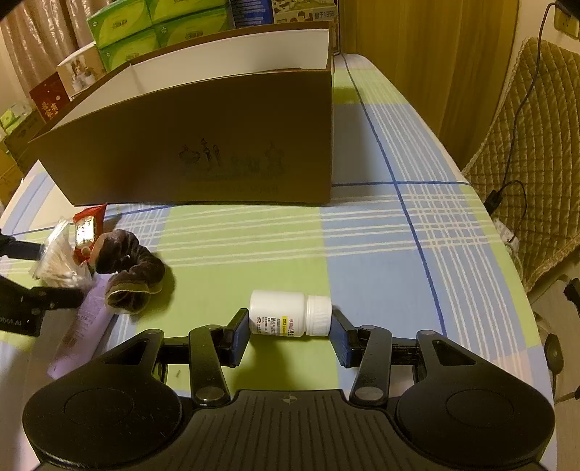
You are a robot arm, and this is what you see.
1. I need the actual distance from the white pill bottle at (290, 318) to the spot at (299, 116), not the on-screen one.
13 cm
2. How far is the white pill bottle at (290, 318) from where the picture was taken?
13 cm
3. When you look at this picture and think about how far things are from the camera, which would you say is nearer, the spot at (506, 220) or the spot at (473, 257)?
the spot at (473, 257)
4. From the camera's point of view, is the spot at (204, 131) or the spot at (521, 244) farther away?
the spot at (521, 244)
